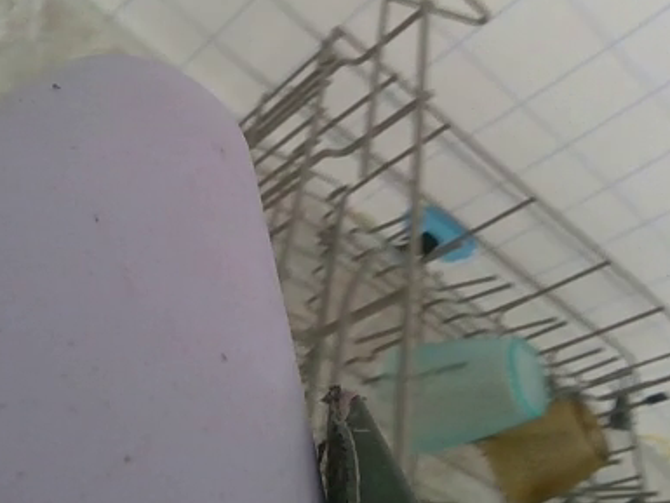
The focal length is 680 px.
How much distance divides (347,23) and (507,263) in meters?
0.306

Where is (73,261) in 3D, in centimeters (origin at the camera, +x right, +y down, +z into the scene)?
(-3.4, 0.1, 8.8)

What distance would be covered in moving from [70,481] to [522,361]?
0.444 m

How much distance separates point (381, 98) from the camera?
1.988 ft

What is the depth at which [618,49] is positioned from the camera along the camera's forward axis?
0.543 meters

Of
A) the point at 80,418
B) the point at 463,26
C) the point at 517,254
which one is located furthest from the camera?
the point at 517,254

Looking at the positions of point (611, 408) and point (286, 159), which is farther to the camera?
point (611, 408)

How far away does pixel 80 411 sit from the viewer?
7.3 cm

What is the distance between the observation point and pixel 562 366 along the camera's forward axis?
813 mm

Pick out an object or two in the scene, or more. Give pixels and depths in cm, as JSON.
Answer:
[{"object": "lavender cup", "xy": [11, 352], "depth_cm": 7.3}]

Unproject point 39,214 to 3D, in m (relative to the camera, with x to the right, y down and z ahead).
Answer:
(-0.041, -0.005, 0.092)

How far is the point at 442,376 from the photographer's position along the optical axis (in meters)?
0.474

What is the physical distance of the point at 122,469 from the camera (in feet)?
0.234

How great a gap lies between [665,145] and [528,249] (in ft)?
0.563

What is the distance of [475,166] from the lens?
2.128 ft

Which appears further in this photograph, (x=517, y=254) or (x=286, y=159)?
(x=517, y=254)

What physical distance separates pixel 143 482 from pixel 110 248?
0.117ft

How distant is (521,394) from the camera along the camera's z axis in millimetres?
463
